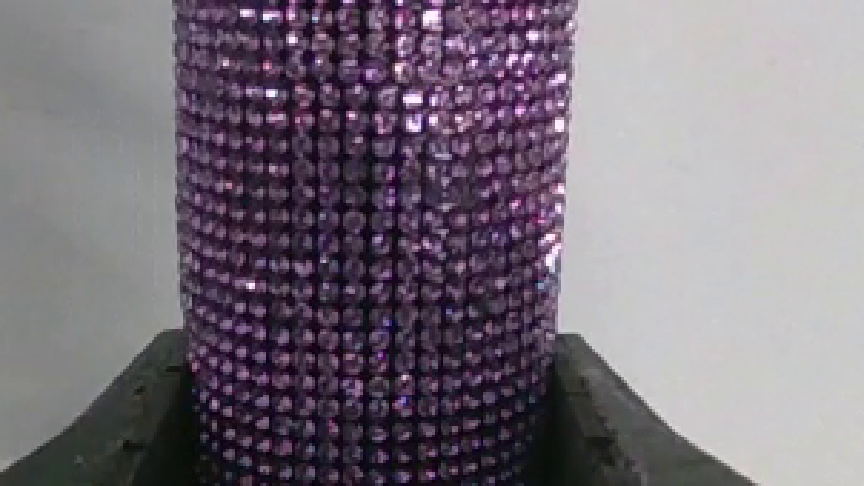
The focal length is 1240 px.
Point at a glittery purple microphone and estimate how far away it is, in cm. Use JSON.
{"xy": [381, 64], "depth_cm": 10.5}
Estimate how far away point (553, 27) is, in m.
0.112
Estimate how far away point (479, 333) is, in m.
0.114
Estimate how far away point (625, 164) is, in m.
0.203
